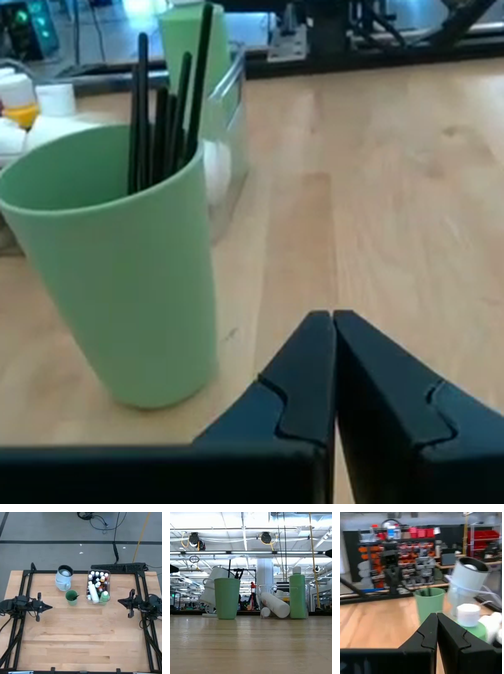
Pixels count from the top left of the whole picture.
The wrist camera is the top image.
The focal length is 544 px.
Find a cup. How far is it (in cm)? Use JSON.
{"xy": [121, 270], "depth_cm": 21.7}
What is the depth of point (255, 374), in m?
0.285
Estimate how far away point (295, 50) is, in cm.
73.7
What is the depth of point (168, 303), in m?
0.237
